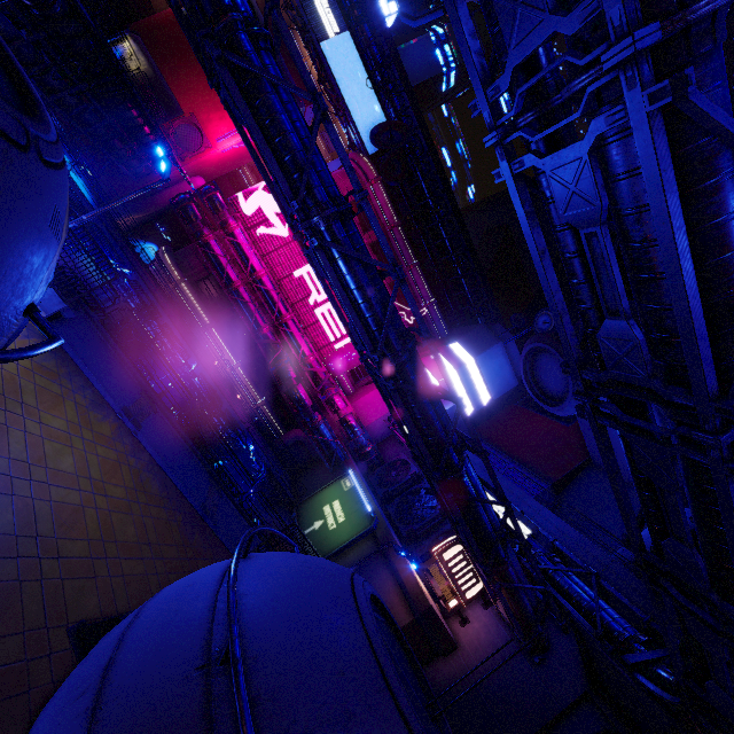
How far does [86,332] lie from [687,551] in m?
19.2

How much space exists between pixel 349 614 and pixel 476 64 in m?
8.84

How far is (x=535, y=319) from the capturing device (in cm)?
4250

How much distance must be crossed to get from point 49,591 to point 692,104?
481 inches

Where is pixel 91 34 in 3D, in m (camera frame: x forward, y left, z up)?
(18.84, 14.16, 17.05)

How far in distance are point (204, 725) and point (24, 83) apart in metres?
8.64

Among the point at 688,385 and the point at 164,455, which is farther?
the point at 164,455

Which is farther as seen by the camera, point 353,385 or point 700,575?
point 353,385

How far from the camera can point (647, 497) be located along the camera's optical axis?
788 centimetres

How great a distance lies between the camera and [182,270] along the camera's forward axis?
3781 cm

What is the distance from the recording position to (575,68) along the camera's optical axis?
4.66 m

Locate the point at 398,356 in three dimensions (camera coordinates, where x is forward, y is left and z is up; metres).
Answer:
(12.05, -1.04, 0.36)

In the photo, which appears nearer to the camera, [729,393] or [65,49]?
[729,393]

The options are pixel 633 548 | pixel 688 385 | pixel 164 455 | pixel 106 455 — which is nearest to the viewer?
pixel 688 385

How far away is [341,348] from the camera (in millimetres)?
41844

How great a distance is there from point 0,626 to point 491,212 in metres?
85.0

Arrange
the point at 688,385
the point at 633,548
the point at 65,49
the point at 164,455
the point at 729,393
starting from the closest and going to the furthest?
1. the point at 729,393
2. the point at 688,385
3. the point at 633,548
4. the point at 164,455
5. the point at 65,49

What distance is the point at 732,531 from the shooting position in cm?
576

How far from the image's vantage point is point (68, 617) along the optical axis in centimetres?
714

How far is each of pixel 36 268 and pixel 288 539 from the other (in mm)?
7693

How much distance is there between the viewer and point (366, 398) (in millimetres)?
41594

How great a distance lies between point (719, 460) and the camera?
5277 mm

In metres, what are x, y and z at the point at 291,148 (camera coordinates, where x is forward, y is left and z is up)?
(10.07, 2.06, 5.99)
